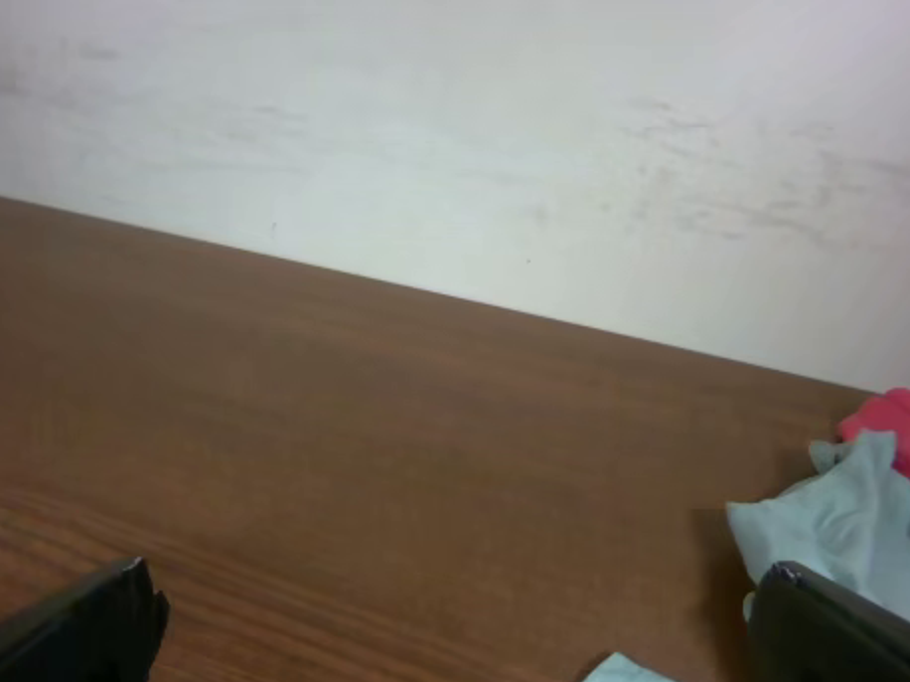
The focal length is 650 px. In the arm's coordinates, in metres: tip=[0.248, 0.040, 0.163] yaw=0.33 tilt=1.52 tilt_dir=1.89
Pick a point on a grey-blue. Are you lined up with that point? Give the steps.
Grey-blue: pixel (847, 547)
Going straight down, the gripper lands: below the image
Error right in the image ≈ 0.227 m
Error up in the image ≈ 0.185 m
Image right, in the arm's axes = (cos(yaw), sin(yaw)) = (cos(0.33), sin(0.33)) = (0.946, 0.324)
Image up, in the arm's axes = (-sin(yaw), cos(yaw)) = (-0.324, 0.946)
Move = error right × image right + error up × image up = 0.227 × (0.946, 0.324) + 0.185 × (-0.324, 0.946) = (0.155, 0.249) m
New position = tip + move = (0.248, 0.040) + (0.155, 0.249) = (0.403, 0.289) m
Length of the move = √(0.155² + 0.249²) = 0.293 m
Lined up (within 0.02 m)? 0.293 ≥ 0.02, so no
